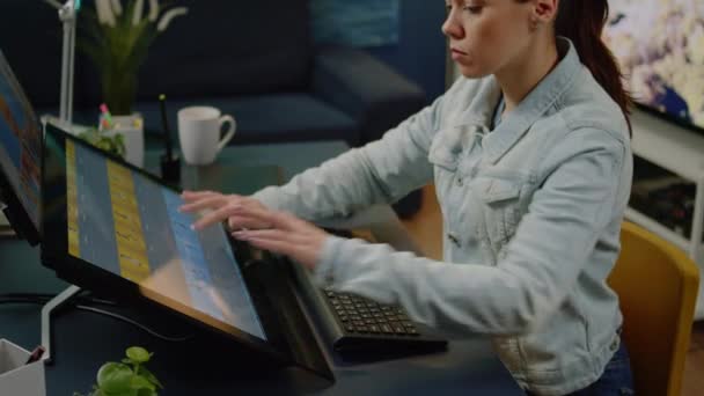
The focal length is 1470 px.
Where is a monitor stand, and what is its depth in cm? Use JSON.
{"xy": [48, 319], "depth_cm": 203.4}
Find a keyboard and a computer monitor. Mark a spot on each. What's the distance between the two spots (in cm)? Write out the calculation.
Keyboard: pixel (365, 322), depth ≈ 200.5 cm
Computer monitor: pixel (165, 254), depth ≈ 199.6 cm
Difference in the image plane ≈ 28.9 cm
Depth difference = 200.5 − 199.6 = 0.9 cm
Distance = √(difference in the image plane² + depth difference²) = √(28.9² + 0.9²) = 28.9 cm
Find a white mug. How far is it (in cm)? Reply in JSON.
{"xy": [203, 133], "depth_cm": 269.4}
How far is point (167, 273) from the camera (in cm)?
194.1
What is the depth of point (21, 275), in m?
2.185
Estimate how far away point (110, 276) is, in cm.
184.2
